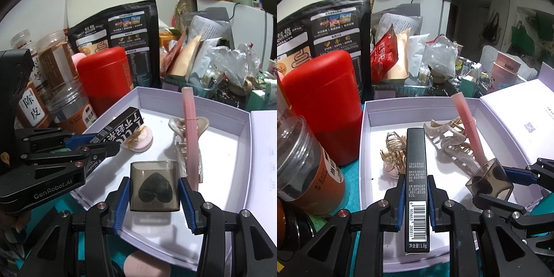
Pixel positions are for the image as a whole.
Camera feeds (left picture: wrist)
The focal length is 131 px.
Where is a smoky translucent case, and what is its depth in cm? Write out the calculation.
Position in the image: (154, 185)
Edges: (130, 186), (177, 186)
Span in pixels = 177 - 130 = 47 px
True span ≈ 3.9 cm
Depth = focal length · true span / span in pixels = 131 · 3.9 / 47 = 10.9 cm
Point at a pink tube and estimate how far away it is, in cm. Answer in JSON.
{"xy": [189, 132], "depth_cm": 14.4}
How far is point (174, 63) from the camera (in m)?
0.27
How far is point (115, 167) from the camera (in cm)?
19.7
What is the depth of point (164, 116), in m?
0.26
